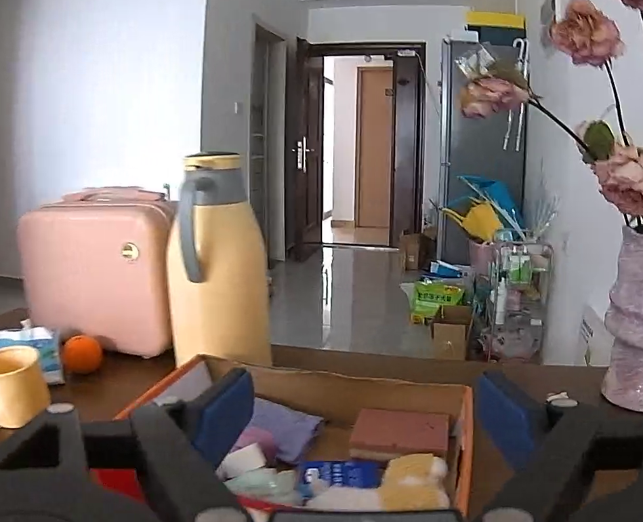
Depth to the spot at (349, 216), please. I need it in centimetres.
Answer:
531.8 cm
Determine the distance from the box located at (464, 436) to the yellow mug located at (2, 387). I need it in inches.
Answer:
21.2 in
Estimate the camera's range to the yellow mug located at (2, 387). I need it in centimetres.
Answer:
49.9 cm
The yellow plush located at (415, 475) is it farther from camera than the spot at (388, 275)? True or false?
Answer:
false
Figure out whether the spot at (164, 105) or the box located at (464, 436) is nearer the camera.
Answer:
the box located at (464, 436)
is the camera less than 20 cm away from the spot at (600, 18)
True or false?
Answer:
false
